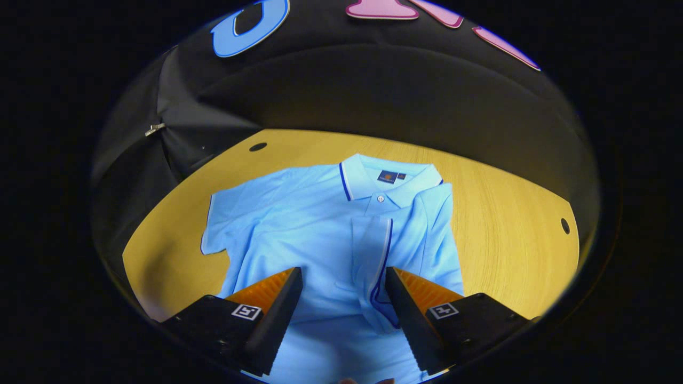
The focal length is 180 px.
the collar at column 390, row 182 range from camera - 10.5 inches.
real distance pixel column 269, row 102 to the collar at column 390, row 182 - 15.6 inches.
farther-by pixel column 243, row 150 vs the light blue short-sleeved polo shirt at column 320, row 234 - 8.0 inches.
